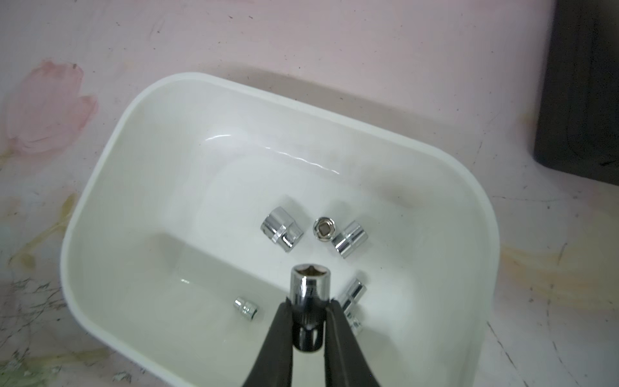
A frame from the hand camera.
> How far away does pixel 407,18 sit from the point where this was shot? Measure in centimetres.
22 centimetres
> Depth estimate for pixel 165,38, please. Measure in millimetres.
242 millimetres
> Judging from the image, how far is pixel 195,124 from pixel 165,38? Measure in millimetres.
136 millimetres
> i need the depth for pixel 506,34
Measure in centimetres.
20 centimetres
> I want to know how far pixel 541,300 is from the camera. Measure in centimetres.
16 centimetres
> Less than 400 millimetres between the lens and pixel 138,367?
yes
